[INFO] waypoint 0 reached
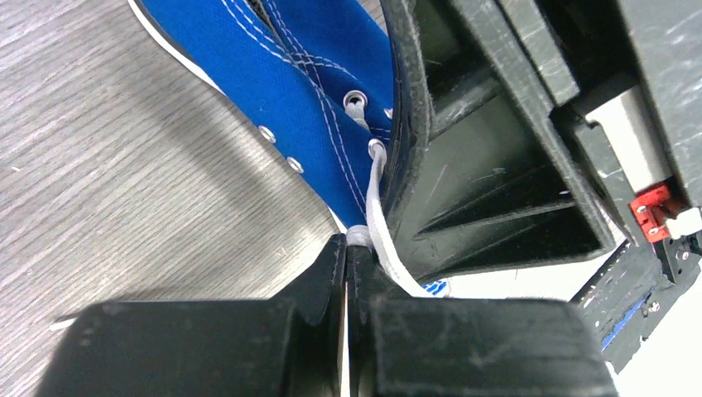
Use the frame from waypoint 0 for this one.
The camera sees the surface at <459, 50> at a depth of 73 mm.
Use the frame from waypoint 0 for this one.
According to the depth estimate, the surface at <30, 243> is 144 mm from the camera.
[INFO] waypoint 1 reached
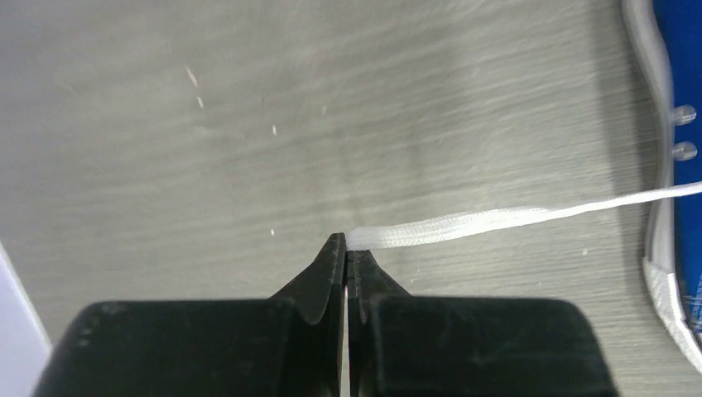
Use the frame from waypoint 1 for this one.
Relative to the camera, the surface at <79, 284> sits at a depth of 318 mm.
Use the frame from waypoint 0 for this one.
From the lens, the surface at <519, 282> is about 262 mm away.
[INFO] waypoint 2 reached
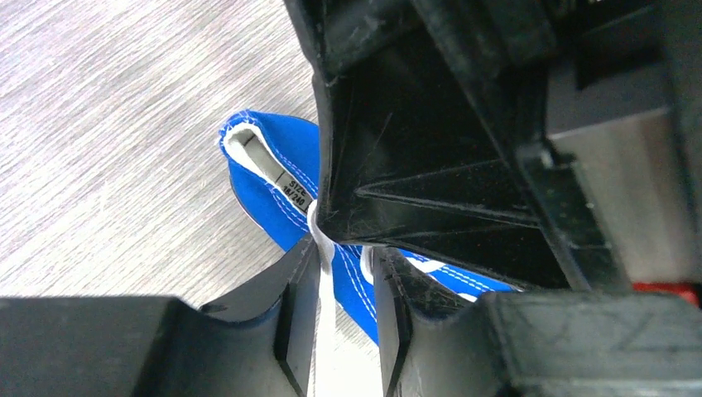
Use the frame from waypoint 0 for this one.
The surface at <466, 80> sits 74 mm from the camera.
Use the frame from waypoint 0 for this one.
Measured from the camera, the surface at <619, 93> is 63 mm away.
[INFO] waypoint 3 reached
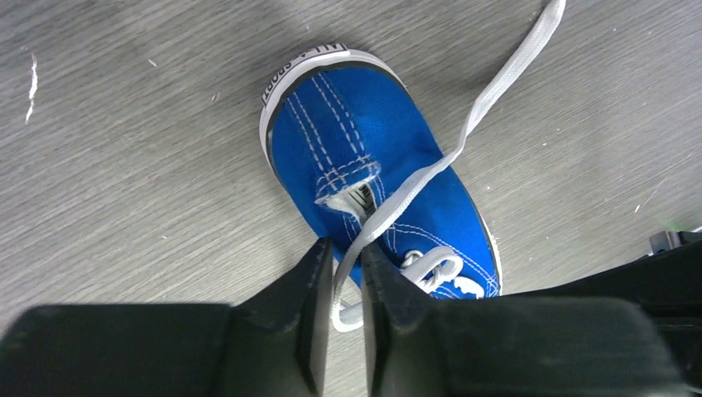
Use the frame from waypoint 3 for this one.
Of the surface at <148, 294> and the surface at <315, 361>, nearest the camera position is the surface at <315, 361>.
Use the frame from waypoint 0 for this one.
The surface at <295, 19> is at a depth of 138 mm.
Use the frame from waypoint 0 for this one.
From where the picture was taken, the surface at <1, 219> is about 140 mm away.
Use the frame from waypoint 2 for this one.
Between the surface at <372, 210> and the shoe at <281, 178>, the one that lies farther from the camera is the shoe at <281, 178>.
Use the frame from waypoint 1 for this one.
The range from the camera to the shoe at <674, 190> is 170 mm.
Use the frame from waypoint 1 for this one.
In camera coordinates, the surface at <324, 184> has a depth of 241 mm.
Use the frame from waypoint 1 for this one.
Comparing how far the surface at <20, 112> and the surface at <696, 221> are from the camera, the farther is the surface at <20, 112>.
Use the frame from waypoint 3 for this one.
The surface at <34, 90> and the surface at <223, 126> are 66 mm apart.
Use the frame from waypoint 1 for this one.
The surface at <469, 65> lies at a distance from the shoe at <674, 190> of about 118 mm.
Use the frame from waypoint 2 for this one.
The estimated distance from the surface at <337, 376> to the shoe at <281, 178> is 133 mm.
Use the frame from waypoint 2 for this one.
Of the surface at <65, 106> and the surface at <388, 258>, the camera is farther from the surface at <65, 106>.
